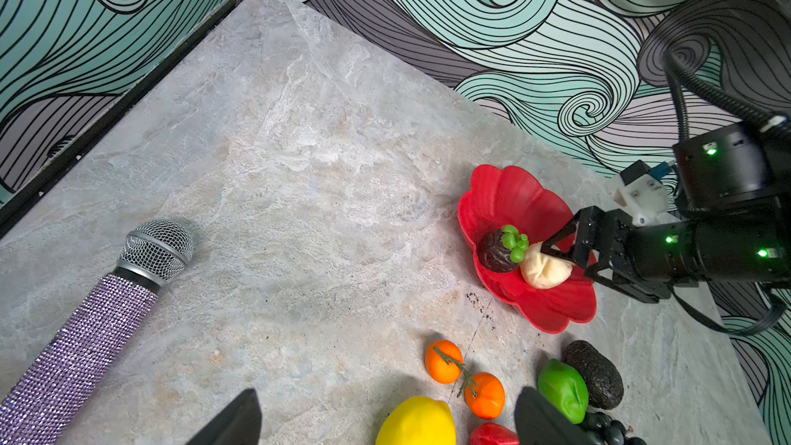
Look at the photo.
gripper has to go right for the avocado at pixel (594, 367)?
Yes.
What's the left-right and up-down distance between where the gripper is pointing and the small wrinkled lemon at pixel (415, 439), in centimetres? Count right and up as positive.
(+2.6, -17.1)
hmm, the purple glitter microphone at pixel (86, 343)... left of my hand or right?
left
What's the approach distance from the fingertips to the purple glitter microphone at pixel (86, 343), in centimetres?
9.6
Tell me how far into the scene the avocado at pixel (594, 367) sits, measured from the camera. Measure in centimetres.
37.5
